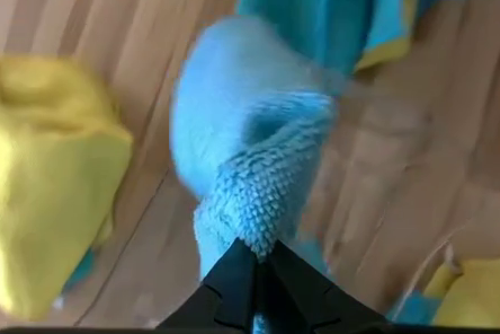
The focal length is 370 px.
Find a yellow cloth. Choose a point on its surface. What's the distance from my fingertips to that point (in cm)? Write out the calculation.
Where the fingertips would meet: pixel (259, 258), depth ≈ 11.0 cm
Yellow cloth: pixel (14, 141), depth ≈ 24.0 cm
Forward = object depth − fingertip depth = 24.0 − 11.0 = 13.0 cm
Right of the fingertips ≈ -15.0 cm
Down from the fingertips ≈ -5.4 cm
Straight-line distance = √(forward² + right² + down²) = √(13.0² + (-15.0)² + (-5.4)²) = 20.6 cm
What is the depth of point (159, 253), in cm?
32.1
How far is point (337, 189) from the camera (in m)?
0.308
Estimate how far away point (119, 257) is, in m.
0.324
